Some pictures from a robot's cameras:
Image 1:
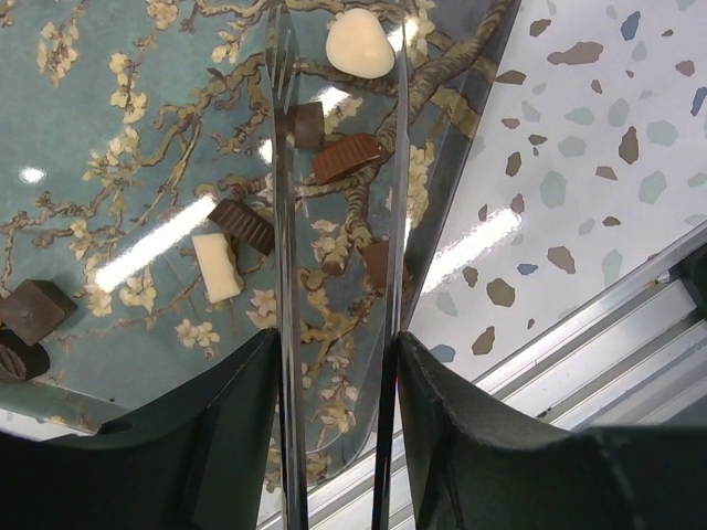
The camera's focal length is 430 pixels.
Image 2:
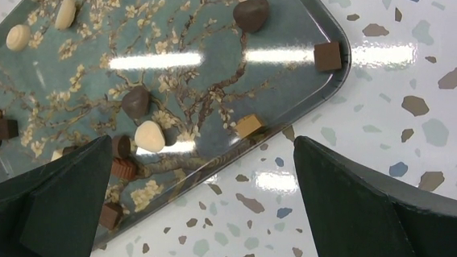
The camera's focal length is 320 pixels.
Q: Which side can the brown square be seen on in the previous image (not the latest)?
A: left
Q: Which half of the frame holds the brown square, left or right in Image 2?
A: right
